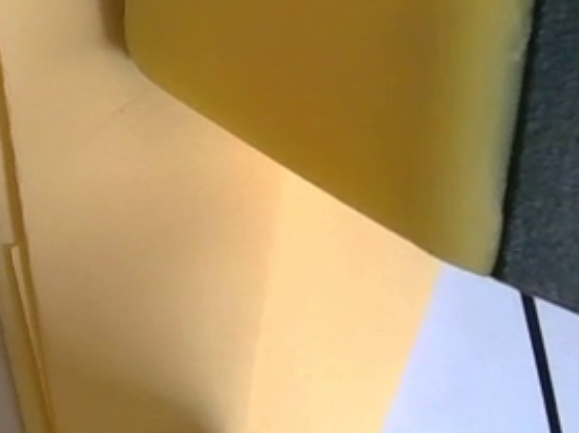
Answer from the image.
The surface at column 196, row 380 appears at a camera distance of 95 millimetres.
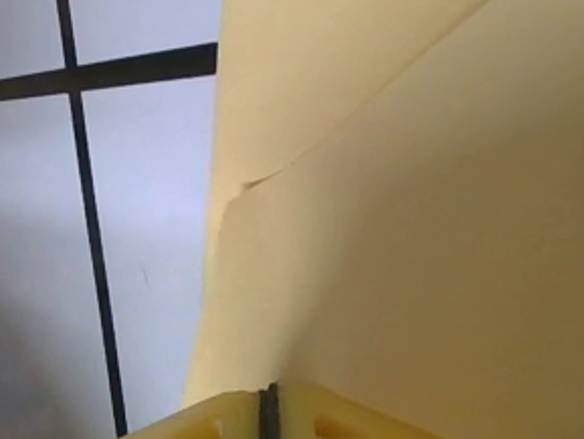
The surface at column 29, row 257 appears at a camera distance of 147 millimetres.
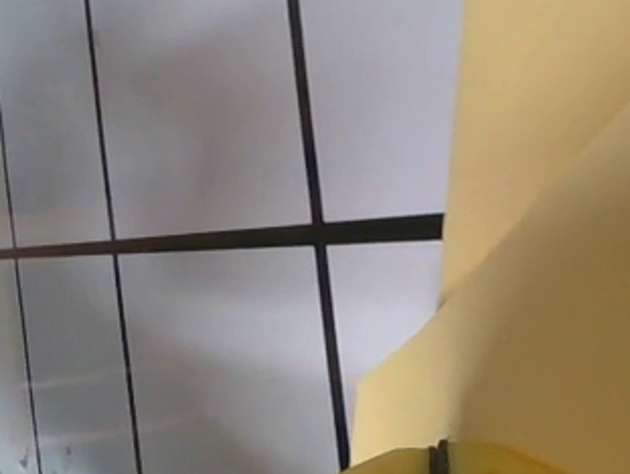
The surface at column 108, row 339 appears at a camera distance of 237 millimetres.
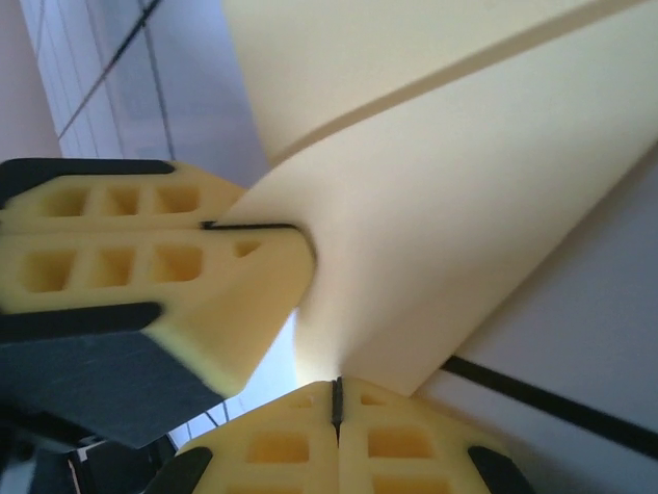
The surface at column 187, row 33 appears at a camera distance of 133 millimetres.
